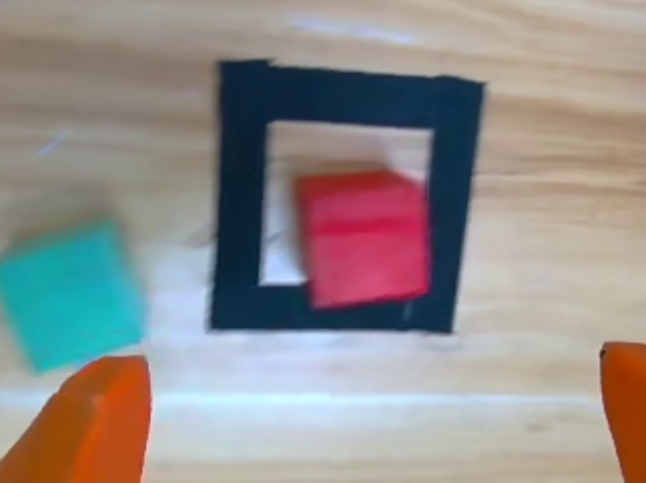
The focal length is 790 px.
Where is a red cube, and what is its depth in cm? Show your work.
Pixel: (364, 219)
Edges: (303, 243), (427, 230)
Apparent size = √((427 - 303)² + (243 - 230)²) = 125 px
Actual size ≈ 4.3 cm
Depth = focal length · actual size / apparent size = 790 · 4.3 / 125 = 27.2 cm
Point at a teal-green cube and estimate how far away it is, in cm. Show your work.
Pixel: (65, 287)
Edges: (6, 318), (132, 273)
Apparent size = √((132 - 6)² + (318 - 273)²) = 134 px
Actual size ≈ 4.3 cm
Depth = focal length · actual size / apparent size = 790 · 4.3 / 134 = 25.4 cm
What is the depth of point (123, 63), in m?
0.278
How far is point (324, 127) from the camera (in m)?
0.297
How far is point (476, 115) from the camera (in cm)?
30.6
